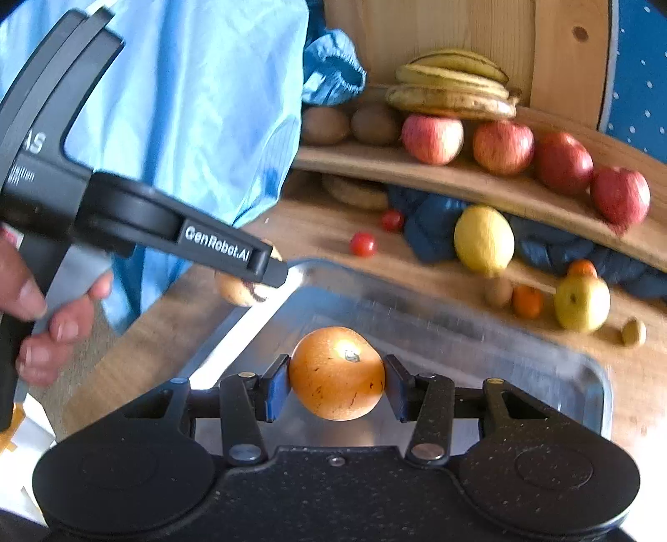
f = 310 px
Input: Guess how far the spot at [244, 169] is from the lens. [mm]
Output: 314 millimeters.
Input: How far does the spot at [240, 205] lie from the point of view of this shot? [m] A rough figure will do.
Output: 0.33 meters.
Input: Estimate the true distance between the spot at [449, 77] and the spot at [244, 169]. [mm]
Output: 238 millimeters.
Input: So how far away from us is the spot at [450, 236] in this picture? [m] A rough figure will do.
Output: 0.29 meters.
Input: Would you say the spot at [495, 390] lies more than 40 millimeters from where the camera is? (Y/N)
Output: Y.
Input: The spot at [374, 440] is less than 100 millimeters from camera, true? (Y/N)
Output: N.
